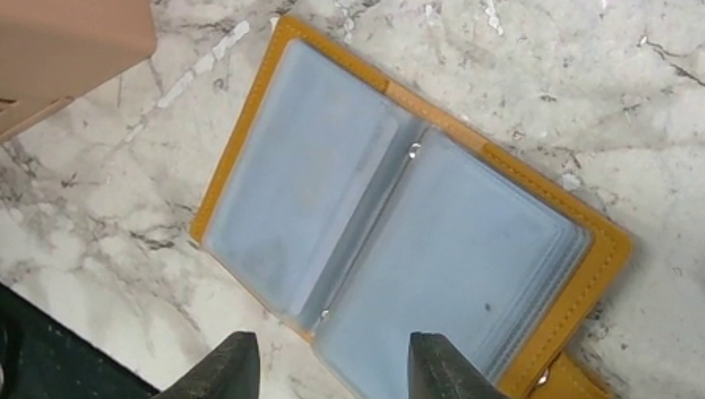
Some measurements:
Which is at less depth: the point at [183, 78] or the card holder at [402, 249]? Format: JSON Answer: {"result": "card holder at [402, 249]"}
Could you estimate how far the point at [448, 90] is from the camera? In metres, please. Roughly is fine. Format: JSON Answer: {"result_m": 0.24}
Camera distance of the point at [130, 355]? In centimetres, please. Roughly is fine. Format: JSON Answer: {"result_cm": 33}
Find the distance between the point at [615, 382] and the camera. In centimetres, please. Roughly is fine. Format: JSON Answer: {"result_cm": 20}
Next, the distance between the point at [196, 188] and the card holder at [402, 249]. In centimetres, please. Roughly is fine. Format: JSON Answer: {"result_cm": 12}
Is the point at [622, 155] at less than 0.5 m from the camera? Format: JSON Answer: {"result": true}
